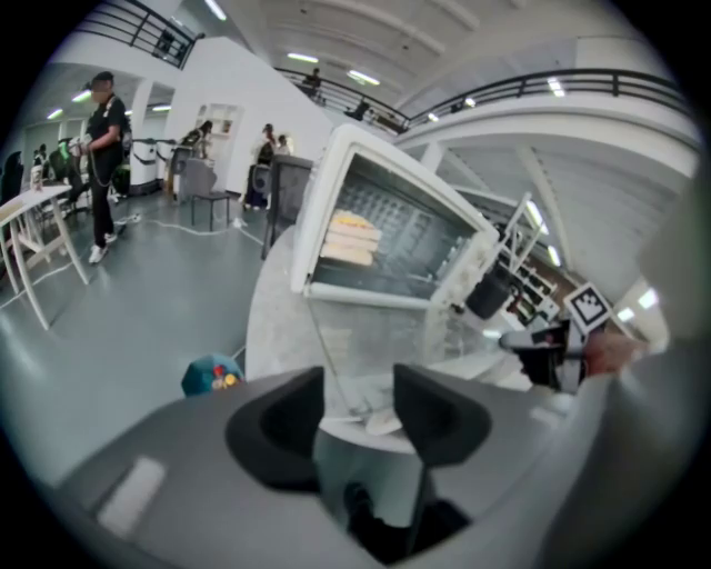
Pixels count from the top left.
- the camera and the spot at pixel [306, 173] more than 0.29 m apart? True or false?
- true
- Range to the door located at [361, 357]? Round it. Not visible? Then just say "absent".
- 0.23 m
